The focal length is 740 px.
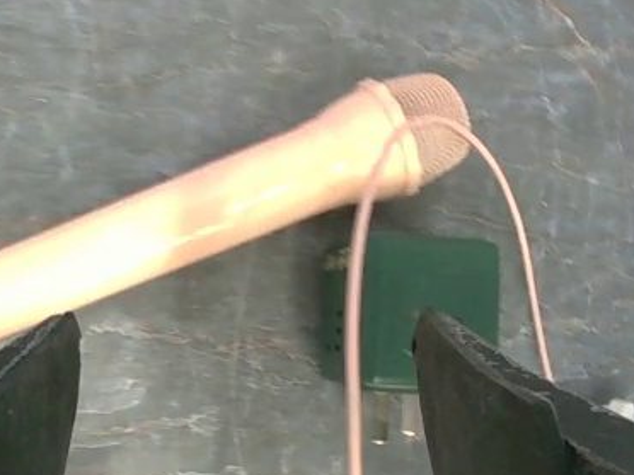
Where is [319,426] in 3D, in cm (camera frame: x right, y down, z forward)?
(0.0, 8.0, 31.1)

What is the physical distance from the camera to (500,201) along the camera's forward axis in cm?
34.1

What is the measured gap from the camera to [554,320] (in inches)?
13.38

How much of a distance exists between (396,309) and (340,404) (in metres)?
0.07

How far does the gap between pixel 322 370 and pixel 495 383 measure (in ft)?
0.68

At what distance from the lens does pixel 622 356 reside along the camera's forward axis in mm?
345

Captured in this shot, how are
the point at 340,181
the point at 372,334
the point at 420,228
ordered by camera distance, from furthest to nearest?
the point at 420,228, the point at 340,181, the point at 372,334

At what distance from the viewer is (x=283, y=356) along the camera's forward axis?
311mm

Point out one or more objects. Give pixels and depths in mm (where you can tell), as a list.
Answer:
- pink microphone (172, 220): 274 mm
- dark green plug (411, 309)
- thin pink cord (357, 411)

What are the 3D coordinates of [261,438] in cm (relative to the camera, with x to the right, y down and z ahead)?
(-2.4, 8.4, 30.5)

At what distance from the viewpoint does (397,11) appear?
34.0 cm

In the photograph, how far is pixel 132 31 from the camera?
0.31 meters

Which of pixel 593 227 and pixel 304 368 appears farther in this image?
pixel 593 227

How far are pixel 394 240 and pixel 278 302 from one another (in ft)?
0.22

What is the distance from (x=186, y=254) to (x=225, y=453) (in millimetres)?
86

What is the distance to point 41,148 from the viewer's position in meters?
0.30

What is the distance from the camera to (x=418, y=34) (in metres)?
0.34

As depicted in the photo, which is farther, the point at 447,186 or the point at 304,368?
the point at 447,186
